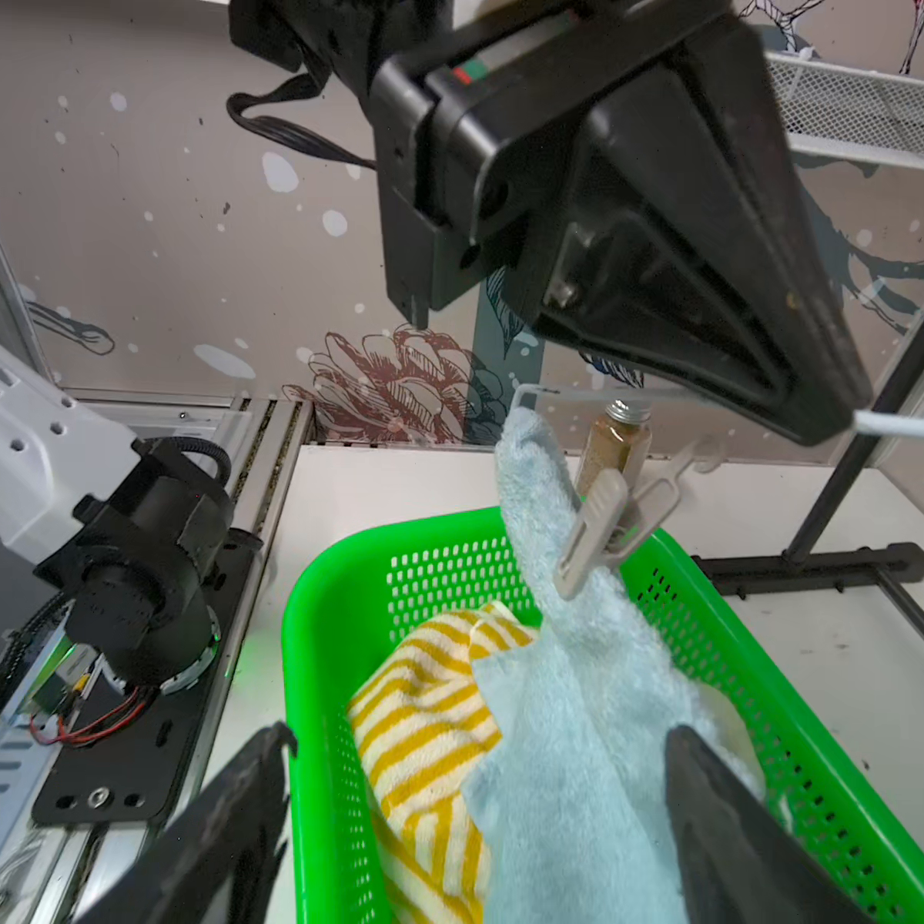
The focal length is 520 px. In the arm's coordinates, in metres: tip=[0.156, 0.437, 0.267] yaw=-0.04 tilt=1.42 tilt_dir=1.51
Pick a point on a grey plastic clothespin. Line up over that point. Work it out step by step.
Grey plastic clothespin: at (610, 520)
Going straight down, the gripper lands: below the image
Offset right in the image ≈ 0.049 m
Offset up in the image ≈ 0.092 m
Image right, in the arm's axes = (cos(yaw), sin(yaw)) = (cos(-0.04), sin(-0.04)) = (0.999, -0.040)
Image up, in the arm's axes = (-sin(yaw), cos(yaw)) = (0.040, 0.999)
Move = offset right * image right + offset up * image up = 0.049 * (0.999, -0.040) + 0.092 * (0.040, 0.999) = (0.053, 0.090) m
Goal = tip + move = (0.156, 0.437) + (0.053, 0.090) = (0.209, 0.527) m
Length of the move = sqrt(0.053^2 + 0.090^2) = 0.104 m
Already lined up (within 0.02 m)? 0.104 >= 0.02, so no
